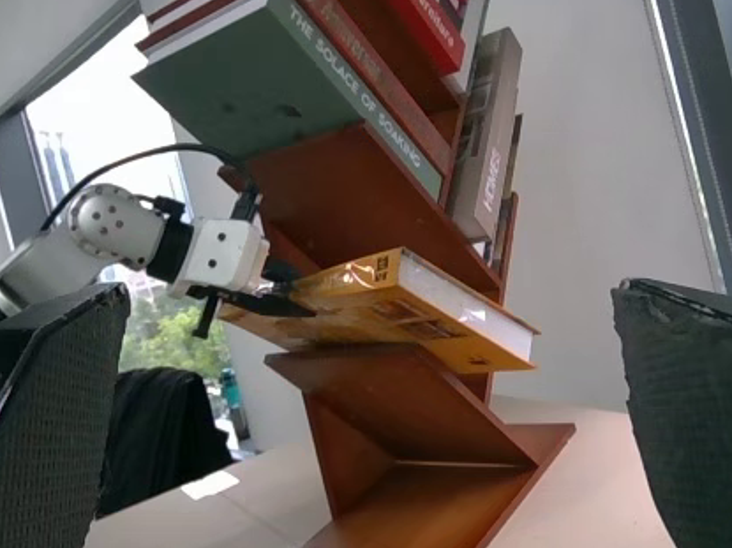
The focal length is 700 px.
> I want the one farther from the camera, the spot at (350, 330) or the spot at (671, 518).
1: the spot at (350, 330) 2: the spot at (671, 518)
1
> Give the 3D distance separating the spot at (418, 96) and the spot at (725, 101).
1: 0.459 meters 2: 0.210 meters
1
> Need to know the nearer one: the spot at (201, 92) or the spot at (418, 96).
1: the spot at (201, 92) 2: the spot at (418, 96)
1
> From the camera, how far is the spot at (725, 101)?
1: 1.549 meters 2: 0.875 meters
2
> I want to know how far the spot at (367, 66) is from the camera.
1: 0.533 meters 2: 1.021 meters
1
